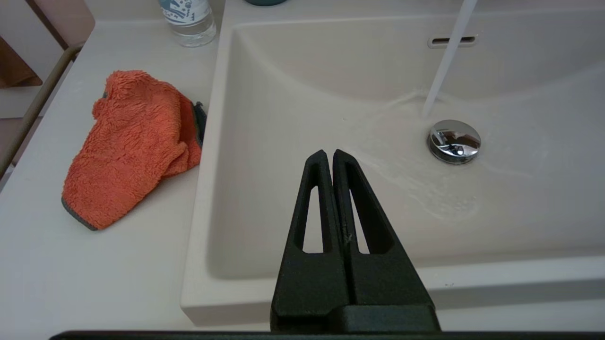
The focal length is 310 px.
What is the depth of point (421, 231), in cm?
34.3
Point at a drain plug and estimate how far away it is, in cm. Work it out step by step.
Location: (454, 140)
Edges: (428, 133), (478, 150)
Size in the image = sqrt((478 - 428)^2 + (150 - 133)^2) = 53 px
Actual size: about 6.8 cm
Distance from the camera = focal length * actual size / size in the image = 310 * 6.8 / 53 = 39.8 cm
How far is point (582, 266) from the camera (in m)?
0.200
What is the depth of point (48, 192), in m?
0.330
